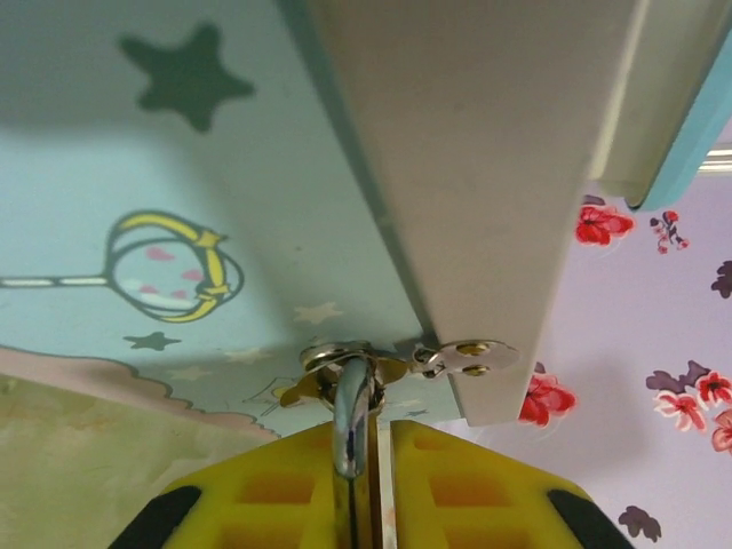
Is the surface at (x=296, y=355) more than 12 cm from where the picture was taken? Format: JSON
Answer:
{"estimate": false}
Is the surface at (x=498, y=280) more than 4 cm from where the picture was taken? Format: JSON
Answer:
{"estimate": true}
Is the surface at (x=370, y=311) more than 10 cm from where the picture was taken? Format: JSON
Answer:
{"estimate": false}
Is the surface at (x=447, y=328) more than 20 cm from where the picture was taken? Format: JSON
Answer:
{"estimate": false}
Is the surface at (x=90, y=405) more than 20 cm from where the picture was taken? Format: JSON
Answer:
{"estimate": false}
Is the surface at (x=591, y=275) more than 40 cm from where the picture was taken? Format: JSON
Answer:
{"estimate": true}
